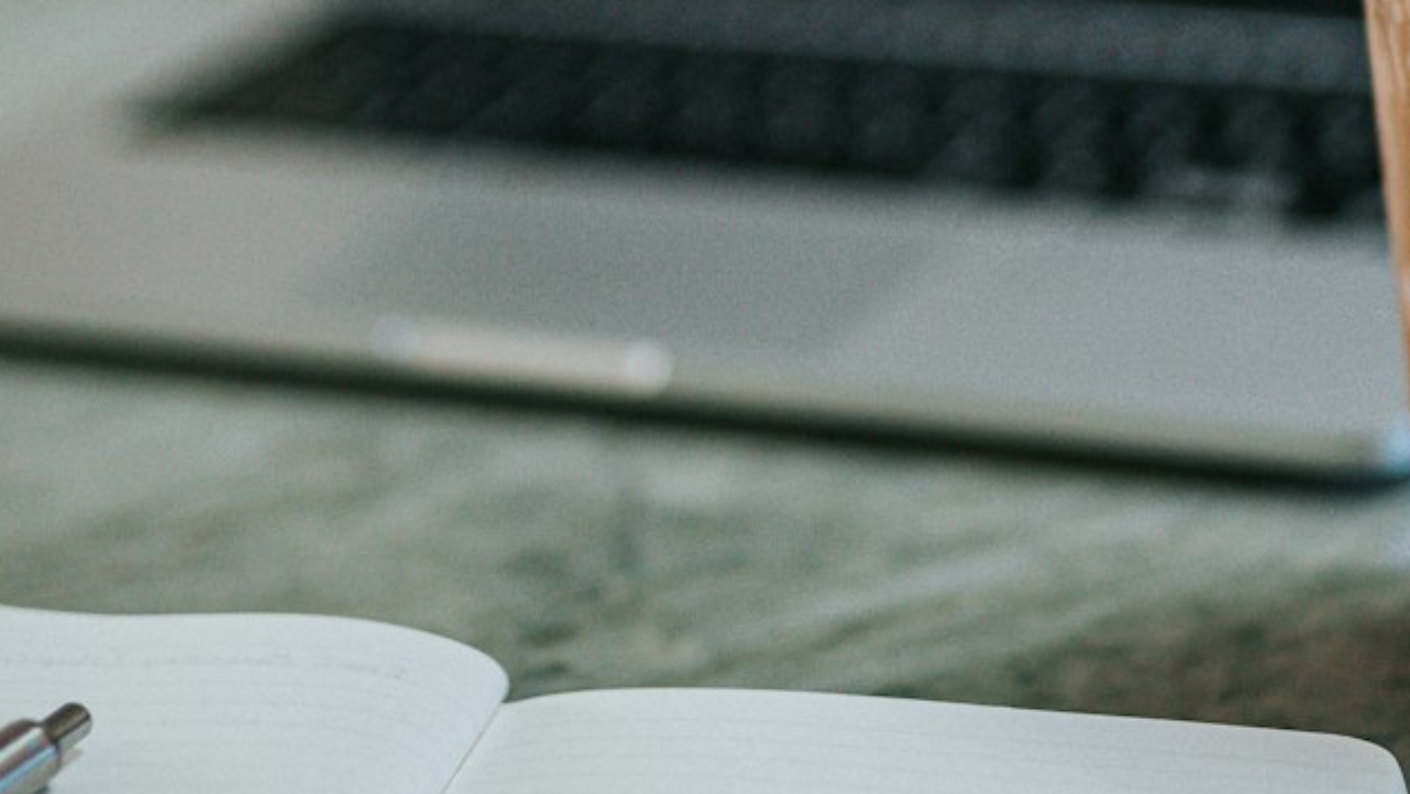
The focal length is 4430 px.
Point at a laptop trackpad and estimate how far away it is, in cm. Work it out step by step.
Position in the image: (614, 272)
Edges: (314, 272), (921, 265)
Apparent size = sqrt((921 - 314)^2 + (272 - 265)^2) = 607 px
Real size ≈ 11.1 cm
Distance = focal length * real size / apparent size = 4430 * 11.1 / 607 = 81.0 cm
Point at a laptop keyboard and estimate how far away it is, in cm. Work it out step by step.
Position in the image: (815, 112)
Edges: (174, 103), (1375, 163)
Apparent size = sqrt((1375 - 174)^2 + (163 - 103)^2) = 1202 px
Real size ≈ 23.8 cm
Distance = focal length * real size / apparent size = 4430 * 23.8 / 1202 = 87.7 cm
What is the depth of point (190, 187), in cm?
84.7
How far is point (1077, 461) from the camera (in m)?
0.750
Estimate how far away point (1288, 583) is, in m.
0.705
